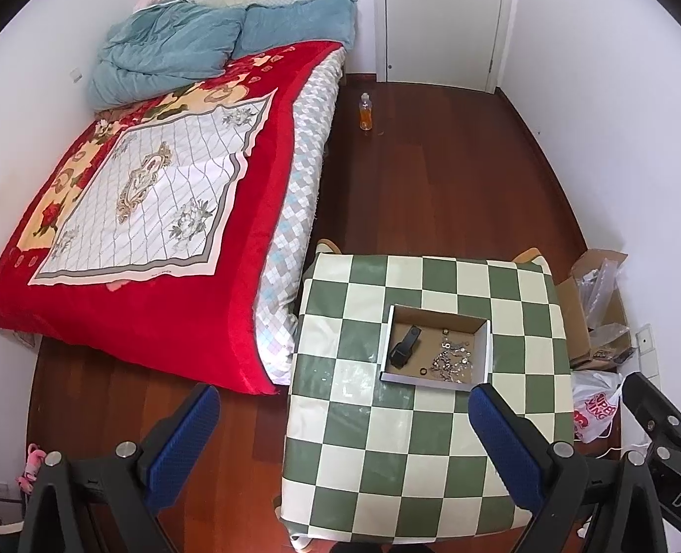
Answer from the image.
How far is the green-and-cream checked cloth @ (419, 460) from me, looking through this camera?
approx. 0.442 m
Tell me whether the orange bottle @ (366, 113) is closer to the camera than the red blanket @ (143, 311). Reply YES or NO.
NO
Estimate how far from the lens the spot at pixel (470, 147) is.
approx. 1.514 m
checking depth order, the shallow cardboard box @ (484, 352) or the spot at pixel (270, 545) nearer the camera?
the shallow cardboard box @ (484, 352)
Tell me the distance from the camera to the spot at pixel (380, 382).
approx. 0.521 m
